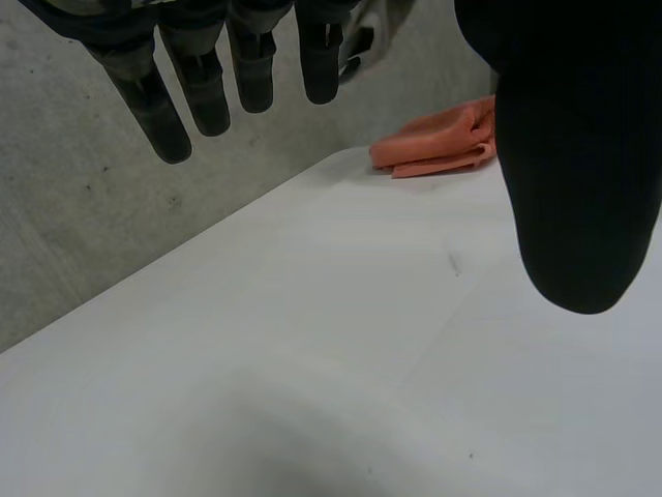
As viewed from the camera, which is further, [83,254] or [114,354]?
[83,254]

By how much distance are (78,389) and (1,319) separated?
0.827 ft

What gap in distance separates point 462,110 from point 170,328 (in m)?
0.501

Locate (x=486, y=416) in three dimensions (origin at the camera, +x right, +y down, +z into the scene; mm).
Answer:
(96, 102, 250)

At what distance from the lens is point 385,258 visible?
45.6cm

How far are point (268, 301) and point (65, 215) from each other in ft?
1.232

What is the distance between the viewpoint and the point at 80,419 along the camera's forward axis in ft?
1.202

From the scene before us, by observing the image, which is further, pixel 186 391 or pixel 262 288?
pixel 262 288

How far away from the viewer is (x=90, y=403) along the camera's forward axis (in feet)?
1.259

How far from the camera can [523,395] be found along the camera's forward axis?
25.5 cm

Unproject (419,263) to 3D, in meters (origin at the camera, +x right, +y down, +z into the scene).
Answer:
(0.091, 0.012, 0.426)

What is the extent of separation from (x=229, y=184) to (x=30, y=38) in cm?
35.8

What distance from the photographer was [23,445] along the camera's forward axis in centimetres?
35.9

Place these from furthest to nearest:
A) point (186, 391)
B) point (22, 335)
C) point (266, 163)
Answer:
point (266, 163), point (22, 335), point (186, 391)

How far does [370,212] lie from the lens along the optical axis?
58.0cm

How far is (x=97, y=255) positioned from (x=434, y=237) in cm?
51.8

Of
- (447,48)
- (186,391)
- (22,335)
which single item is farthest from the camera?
(447,48)

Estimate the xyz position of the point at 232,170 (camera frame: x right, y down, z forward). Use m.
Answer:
(-0.195, -0.160, 0.794)

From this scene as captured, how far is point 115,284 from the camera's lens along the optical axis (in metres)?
0.660

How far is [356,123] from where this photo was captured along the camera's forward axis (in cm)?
103.7

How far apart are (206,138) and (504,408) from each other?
0.674 meters

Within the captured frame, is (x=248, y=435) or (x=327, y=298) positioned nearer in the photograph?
(x=248, y=435)

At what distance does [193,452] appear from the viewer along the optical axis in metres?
0.293
